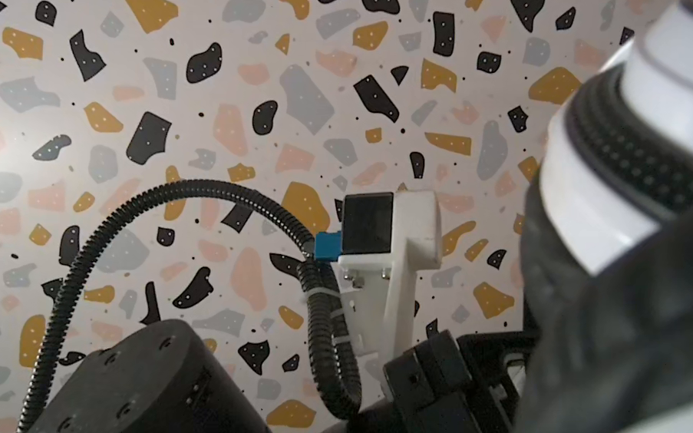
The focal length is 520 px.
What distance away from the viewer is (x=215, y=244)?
2.025 feet

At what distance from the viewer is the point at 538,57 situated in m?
0.575

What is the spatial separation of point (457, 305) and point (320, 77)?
0.310 metres

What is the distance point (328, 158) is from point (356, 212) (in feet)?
1.186

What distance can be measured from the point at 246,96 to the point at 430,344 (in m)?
0.452

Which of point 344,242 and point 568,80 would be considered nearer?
point 344,242

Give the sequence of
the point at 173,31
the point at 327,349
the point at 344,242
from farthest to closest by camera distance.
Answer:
the point at 173,31, the point at 344,242, the point at 327,349

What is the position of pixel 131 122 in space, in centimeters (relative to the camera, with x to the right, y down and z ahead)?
(-23.3, -9.6, 58.3)

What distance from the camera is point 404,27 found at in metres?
0.565

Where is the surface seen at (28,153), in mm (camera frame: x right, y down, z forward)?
(-344, -64, 587)

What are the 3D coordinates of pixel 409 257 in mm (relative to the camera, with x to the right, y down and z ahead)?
(29, 17, 229)

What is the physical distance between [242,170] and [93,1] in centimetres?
21.7

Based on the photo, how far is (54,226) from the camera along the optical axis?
606 millimetres

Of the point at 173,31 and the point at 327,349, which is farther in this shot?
the point at 173,31

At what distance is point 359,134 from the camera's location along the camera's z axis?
59.3 centimetres

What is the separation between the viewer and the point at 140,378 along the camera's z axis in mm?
179

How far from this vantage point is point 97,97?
577 millimetres

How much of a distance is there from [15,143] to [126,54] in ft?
0.501

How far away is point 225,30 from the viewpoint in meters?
0.563

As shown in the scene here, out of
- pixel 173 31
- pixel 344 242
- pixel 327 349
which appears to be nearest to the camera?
pixel 327 349

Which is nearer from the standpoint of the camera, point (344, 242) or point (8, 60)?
point (344, 242)

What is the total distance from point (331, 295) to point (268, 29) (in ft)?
1.315

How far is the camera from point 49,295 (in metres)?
0.624
